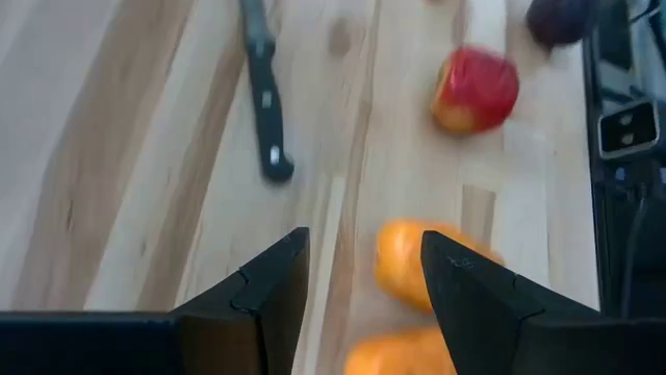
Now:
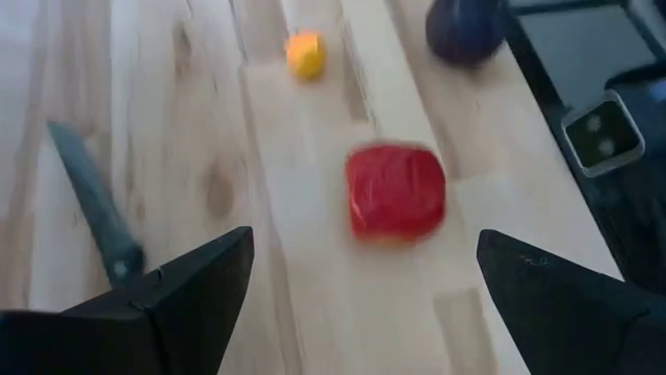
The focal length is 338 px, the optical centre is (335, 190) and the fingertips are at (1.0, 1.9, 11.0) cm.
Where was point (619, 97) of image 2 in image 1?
[655, 101]
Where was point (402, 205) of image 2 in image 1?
[485, 92]
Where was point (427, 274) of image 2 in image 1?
[464, 166]
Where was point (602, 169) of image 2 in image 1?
[616, 154]
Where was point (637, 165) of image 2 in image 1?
[643, 156]
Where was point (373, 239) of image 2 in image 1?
[449, 112]
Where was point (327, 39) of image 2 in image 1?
out of view
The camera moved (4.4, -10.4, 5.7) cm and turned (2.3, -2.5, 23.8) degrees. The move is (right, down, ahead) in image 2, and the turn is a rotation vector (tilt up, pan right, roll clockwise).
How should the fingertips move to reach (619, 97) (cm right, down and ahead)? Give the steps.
In image 1: (655, 101)
Lens distortion: small
Without the rotation = (655, 101) rotated by (-2.3, 2.5, -23.8) degrees = (615, -15)
Disparity in y = -15 - 97 = -112 px
Pixels from centre = -15 - 190 = -205 px
Depth = (focal length * move down - pixels from centre * move ahead) / disparity = (338 * (-10.4) - (-205) * 5.7) / (-112) = (-3515.2 - (-1168.5)) / (-112) = -2346.7 / (-112) = 21.0 cm
Right of the camera ~ 17.9 cm
Down from the camera ~ -5.9 cm
From the fingertips = (right, down, depth) - fingertips = (17.9, -5.9, 21.0) - (1.0, 1.9, 11.0) = (16.9, -7.8, 10.0) cm
If I closed now, would that point be between the fingertips? no
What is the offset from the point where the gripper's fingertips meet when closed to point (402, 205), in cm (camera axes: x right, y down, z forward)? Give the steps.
In image 1: (485, 92)
Lens distortion: small
Without the rotation = (485, 92) rotated by (-2.3, 2.5, -23.8) degrees = (450, 50)
Disparity in y = 50 - 205 = -155 px
Pixels from centre = 50 - 190 = -140 px
Depth = (focal length * move down - pixels from centre * move ahead) / disparity = (338 * (-10.4) - (-140) * 5.7) / (-155) = (-3515.2 - (-798)) / (-155) = -2717.2 / (-155) = 17.5 cm
Right of the camera = (x - centre x) * depth / focal length = (402 - 335) * 17.5 / 338 = 3.5 cm
Down from the camera = (y - centre y) * depth / focal length = (205 - 190) * 17.5 / 338 = 0.8 cm
From the fingertips = (right, down, depth) - fingertips = (3.5, 0.8, 17.5) - (1.0, 1.9, 11.0) = (2.5, -1.1, 6.5) cm
If I closed now, would that point be between the fingertips? no
